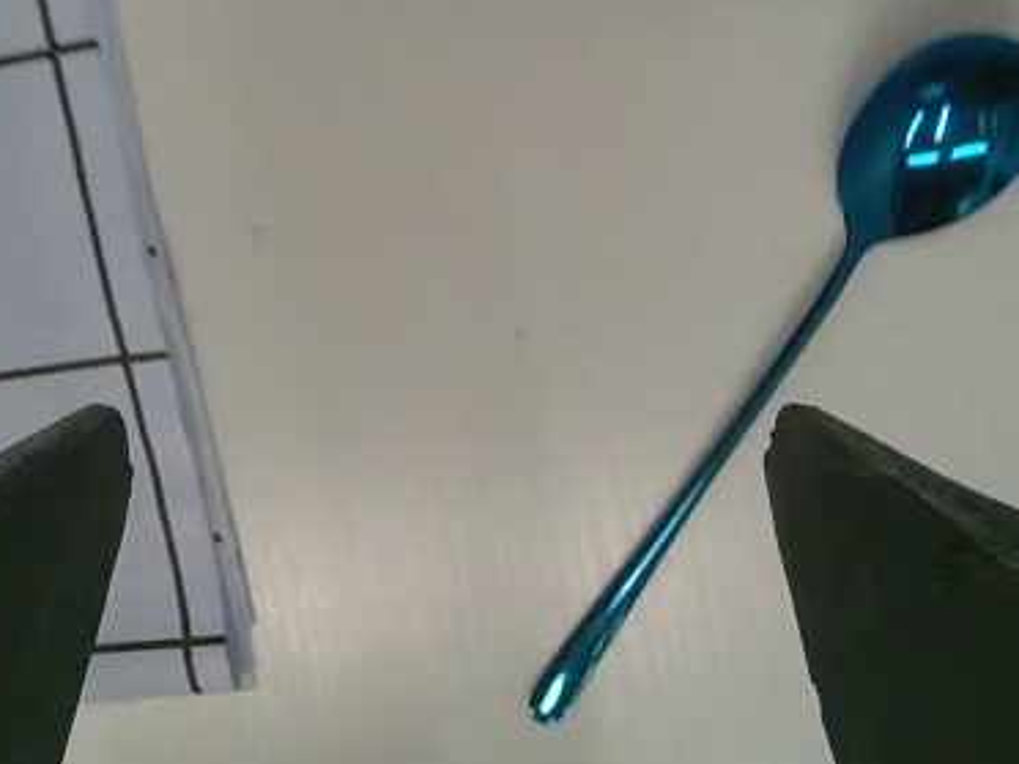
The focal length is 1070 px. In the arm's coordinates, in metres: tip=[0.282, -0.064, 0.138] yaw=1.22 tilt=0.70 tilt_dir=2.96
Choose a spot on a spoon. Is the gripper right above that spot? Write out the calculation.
Spoon: at (962, 110)
Where the gripper would land: (512, 266)
Offset right in the image ≈ 0.098 m
Offset up in the image ≈ 0.040 m
Image right, in the arm's axes = (cos(yaw), sin(yaw)) = (cos(1.22), sin(1.22)) = (0.344, 0.939)
Image up, in the arm's axes = (-sin(yaw), cos(yaw)) = (-0.939, 0.344)
Move = offset right × image right + offset up × image up = 0.098 × (0.344, 0.939) + 0.040 × (-0.939, 0.344) = (-0.004, 0.106) m
New position = tip + move = (0.282, -0.064) + (-0.004, 0.106) = (0.278, 0.042) m
Distance to move = √((-0.004)² + 0.106²) = 0.106 m
Lined up (within 0.02 m)? 0.106 ≥ 0.02, so no
